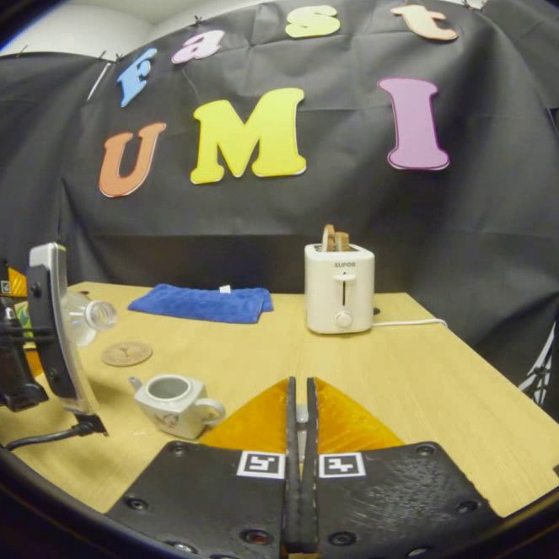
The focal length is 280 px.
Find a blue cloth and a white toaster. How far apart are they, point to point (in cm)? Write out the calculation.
Blue cloth: pixel (204, 304), depth ≈ 65.4 cm
White toaster: pixel (339, 271), depth ≈ 47.9 cm
Gap across the image ≈ 31.5 cm
Depth gap = 65.4 - 47.9 = 17.5 cm
Distance = √(gap across the image² + depth gap²) = √(31.5² + 17.5²) = 36.0 cm
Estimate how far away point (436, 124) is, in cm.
54.3
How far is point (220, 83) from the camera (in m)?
0.692
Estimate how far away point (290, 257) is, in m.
0.770
